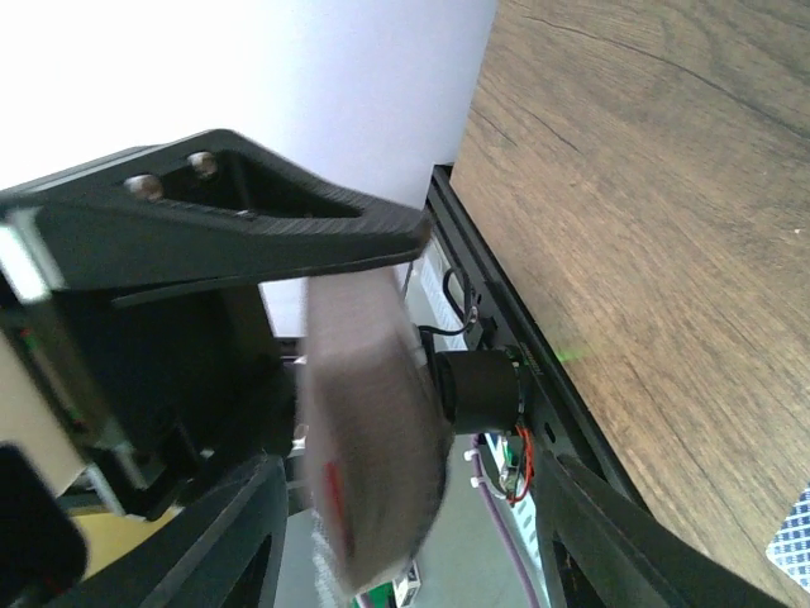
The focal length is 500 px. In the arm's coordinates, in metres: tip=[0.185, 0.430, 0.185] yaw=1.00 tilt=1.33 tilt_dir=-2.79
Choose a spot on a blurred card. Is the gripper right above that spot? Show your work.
Blurred card: pixel (373, 432)
Spot straight below the gripper: (410, 482)
Offset right in the picture ≈ 0.016 m (as if seen from straight overhead; perspective puts the point's pixel left of the landing spot)
Offset up in the picture ≈ 0.010 m
Picture right, in the arm's axes = (cos(yaw), sin(yaw)) = (cos(1.00), sin(1.00)) = (0.540, 0.841)
Picture up, in the arm's axes = (-sin(yaw), cos(yaw)) = (-0.841, 0.540)
Move = offset right * picture right + offset up * picture up = 0.016 * (0.540, 0.841) + 0.010 * (-0.841, 0.540) = (0.000, 0.019) m
Goal = tip + move = (0.185, 0.430) + (0.000, 0.019) = (0.185, 0.449) m
Length of the move = sqrt(0.000^2 + 0.019^2) = 0.019 m
Lined up (within 0.02 m)? 0.019 < 0.02, so yes
